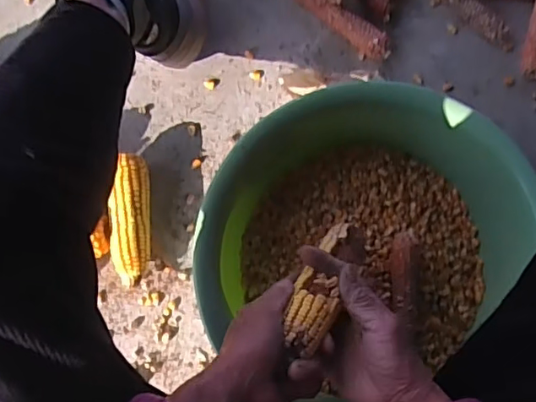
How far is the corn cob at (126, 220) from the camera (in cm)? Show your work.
Edge pixels: (128, 153), (130, 287)
Physical size ≈ 15.3 cm
Size in the image = √((130 - 128)² + (287 - 153)²) = 134 px
Focal length ≈ 550 px
Depth = focal length · physical size / size in the image = 550 · 15.3 / 134 = 62.8 cm
